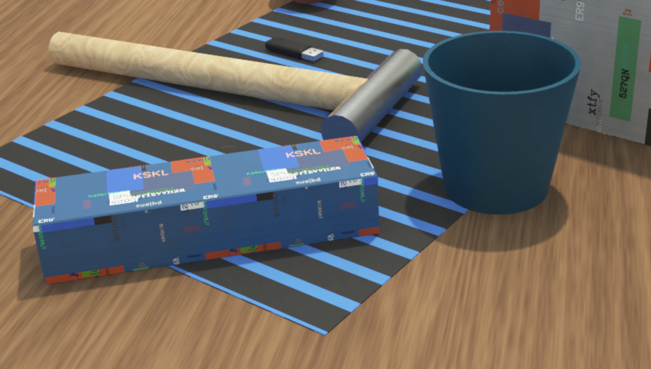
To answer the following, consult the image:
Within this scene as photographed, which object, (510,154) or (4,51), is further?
(4,51)

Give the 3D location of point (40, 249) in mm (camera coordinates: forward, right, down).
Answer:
(548, -148, 34)

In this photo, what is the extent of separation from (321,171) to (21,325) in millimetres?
175

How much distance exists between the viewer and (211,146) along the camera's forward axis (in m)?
0.686

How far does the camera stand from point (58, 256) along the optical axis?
21.74 inches

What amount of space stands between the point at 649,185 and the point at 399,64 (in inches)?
7.58

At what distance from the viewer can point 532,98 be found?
1.802ft

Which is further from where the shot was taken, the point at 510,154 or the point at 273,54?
the point at 273,54

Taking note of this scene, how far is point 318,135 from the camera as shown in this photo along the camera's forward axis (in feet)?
2.271

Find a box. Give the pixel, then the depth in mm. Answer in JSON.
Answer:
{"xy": [203, 208], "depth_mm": 556}

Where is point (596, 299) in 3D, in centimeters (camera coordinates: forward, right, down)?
(52.8, 13.6, 5.7)

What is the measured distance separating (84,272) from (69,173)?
0.399 feet

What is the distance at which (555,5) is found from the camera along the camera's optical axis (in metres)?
0.656

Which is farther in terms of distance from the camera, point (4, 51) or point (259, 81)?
point (4, 51)

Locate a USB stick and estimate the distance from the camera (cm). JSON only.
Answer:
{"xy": [293, 49], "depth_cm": 79.9}

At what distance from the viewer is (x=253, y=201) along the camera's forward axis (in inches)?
22.04

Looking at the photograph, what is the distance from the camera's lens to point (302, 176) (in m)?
0.570

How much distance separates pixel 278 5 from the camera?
904 millimetres

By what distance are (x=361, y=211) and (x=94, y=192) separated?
14.4 cm
